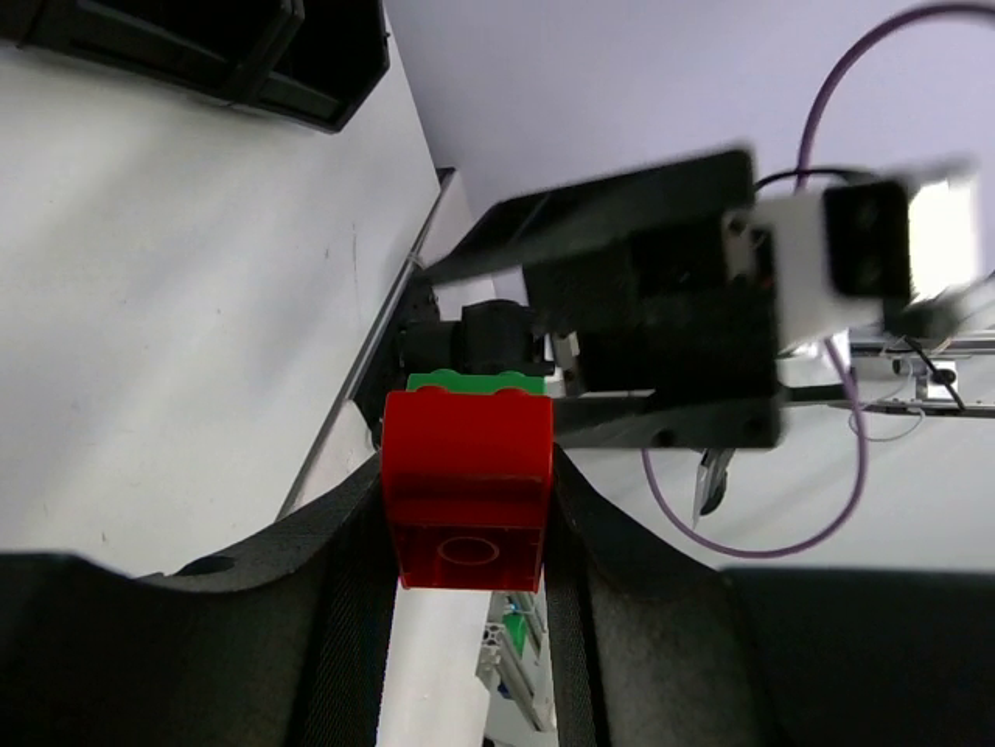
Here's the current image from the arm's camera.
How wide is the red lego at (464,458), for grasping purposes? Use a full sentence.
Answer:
The physical width of the red lego at (464,458) comes out to 3.1 centimeters.
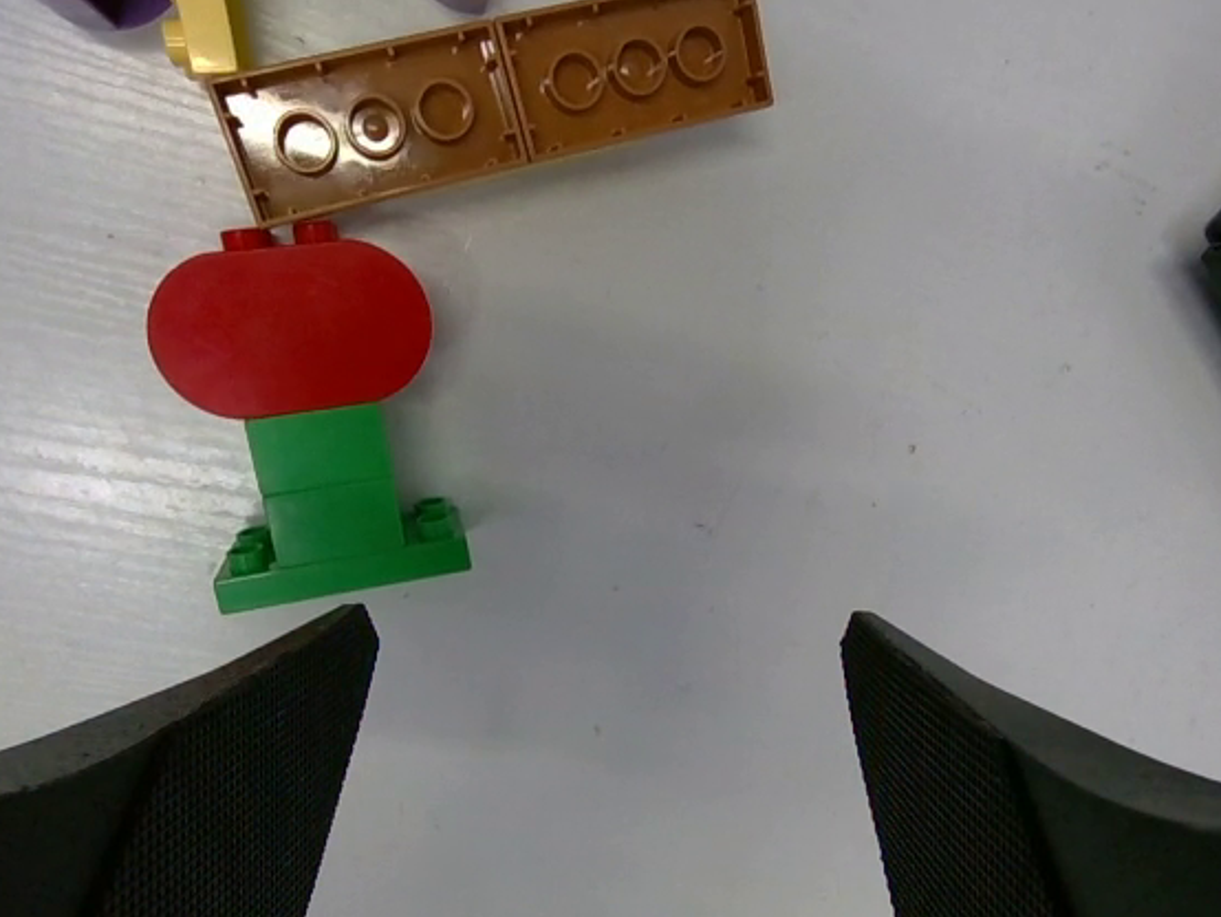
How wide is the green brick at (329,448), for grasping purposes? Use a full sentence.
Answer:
The physical width of the green brick at (329,448) comes out to 1.8 centimeters.
